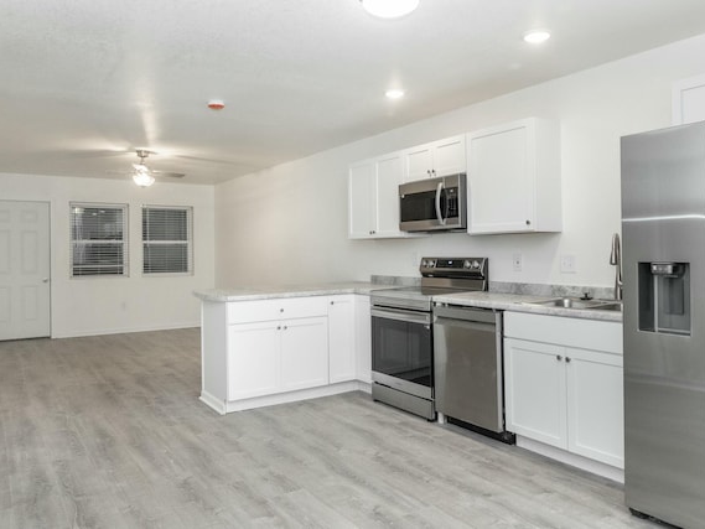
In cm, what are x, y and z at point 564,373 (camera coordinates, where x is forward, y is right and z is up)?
(299, 113, -58)

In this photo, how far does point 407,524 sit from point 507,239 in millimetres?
2249

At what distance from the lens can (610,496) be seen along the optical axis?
2.67 meters

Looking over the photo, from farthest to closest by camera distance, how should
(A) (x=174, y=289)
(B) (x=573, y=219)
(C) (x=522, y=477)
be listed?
1. (A) (x=174, y=289)
2. (B) (x=573, y=219)
3. (C) (x=522, y=477)

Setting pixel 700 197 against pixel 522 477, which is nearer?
pixel 700 197

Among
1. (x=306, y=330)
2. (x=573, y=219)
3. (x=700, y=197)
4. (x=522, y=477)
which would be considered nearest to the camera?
(x=700, y=197)

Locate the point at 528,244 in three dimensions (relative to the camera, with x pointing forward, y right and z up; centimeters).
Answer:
(389, 122, 14)

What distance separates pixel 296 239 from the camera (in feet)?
22.2

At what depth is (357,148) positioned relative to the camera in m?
5.66

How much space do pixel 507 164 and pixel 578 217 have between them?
0.56 metres

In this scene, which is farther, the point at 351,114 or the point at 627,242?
the point at 351,114

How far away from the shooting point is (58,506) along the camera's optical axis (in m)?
2.64

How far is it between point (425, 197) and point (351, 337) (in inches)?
52.2

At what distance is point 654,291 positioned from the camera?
2399mm

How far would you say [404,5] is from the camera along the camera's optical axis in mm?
2199

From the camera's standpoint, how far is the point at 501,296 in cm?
365

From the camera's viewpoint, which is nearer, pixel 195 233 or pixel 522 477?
pixel 522 477

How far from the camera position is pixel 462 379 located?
11.7ft

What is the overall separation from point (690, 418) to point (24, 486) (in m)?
3.14

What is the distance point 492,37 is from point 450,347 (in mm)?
1876

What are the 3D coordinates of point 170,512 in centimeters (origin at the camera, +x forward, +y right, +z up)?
(257, -84, -114)

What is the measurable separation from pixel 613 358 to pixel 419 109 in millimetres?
2522

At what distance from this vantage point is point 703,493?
7.20 ft
